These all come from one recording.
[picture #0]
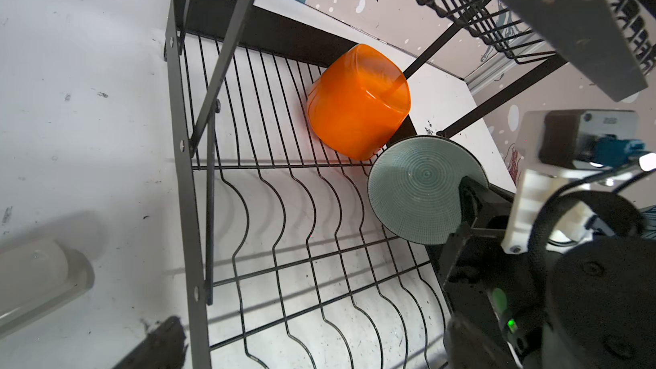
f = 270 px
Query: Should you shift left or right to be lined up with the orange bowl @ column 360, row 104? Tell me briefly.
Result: right
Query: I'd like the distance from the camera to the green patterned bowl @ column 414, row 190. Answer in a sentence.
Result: It's about 29.4 cm away.
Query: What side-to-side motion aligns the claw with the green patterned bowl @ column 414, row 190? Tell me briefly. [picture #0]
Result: 11.2 cm right or so.
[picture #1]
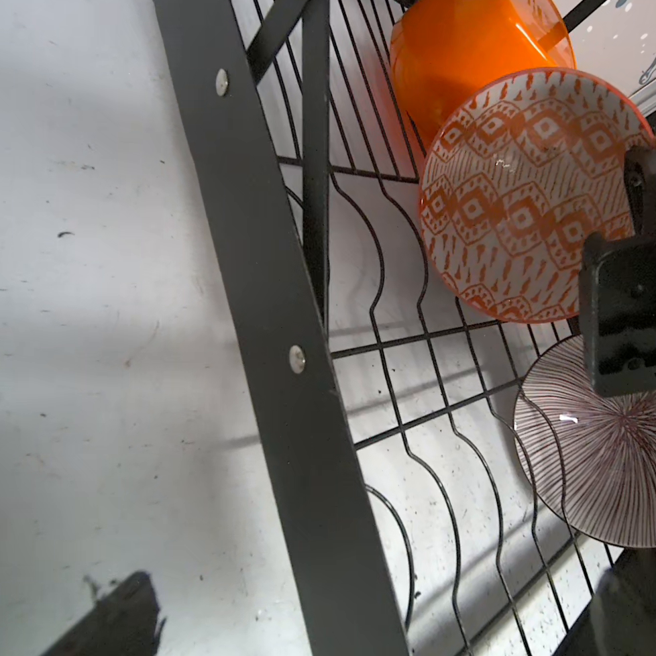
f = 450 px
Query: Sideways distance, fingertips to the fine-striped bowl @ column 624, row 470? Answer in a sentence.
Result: My estimate is 15.9 cm right.
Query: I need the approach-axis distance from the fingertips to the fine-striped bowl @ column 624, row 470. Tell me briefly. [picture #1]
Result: About 15.3 cm along the axis.
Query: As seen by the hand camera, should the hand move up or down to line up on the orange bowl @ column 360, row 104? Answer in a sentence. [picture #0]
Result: It's up.
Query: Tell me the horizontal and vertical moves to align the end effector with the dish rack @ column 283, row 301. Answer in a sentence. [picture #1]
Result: Jog 2.7 cm left and 3.2 cm up.
